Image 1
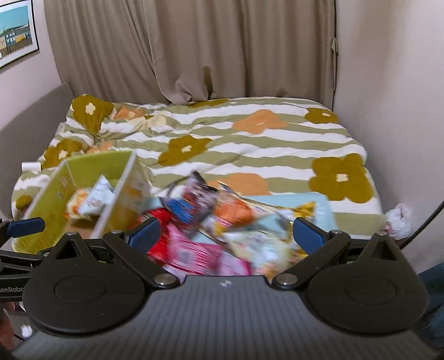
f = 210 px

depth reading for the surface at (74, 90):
130 cm
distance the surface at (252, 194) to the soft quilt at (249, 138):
33 cm
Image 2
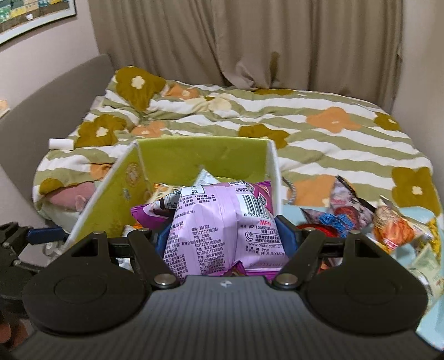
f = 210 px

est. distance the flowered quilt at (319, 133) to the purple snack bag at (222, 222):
82 cm
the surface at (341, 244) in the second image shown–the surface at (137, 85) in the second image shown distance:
116 cm
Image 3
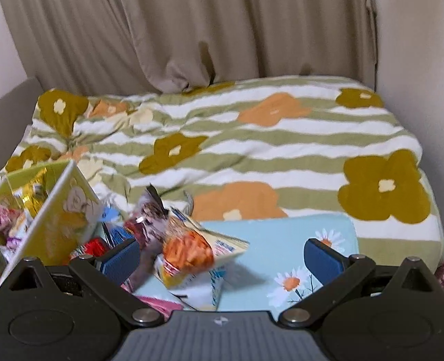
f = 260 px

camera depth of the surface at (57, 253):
31 cm
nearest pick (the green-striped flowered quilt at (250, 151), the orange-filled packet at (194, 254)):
The orange-filled packet
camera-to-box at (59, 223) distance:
32 cm
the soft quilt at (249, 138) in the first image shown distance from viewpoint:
94 cm
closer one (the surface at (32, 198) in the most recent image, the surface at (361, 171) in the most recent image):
The surface at (32, 198) in the most recent image
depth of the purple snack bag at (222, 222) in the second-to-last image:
11 cm
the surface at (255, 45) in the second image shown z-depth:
106 cm
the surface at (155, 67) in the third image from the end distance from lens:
115 cm
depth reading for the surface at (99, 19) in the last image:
110 cm
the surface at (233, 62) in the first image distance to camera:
123 cm
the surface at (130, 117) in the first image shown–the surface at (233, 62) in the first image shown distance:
76 cm
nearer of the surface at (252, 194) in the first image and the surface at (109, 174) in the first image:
The surface at (109, 174) in the first image
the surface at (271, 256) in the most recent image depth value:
32 cm
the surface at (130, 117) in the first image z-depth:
119 cm
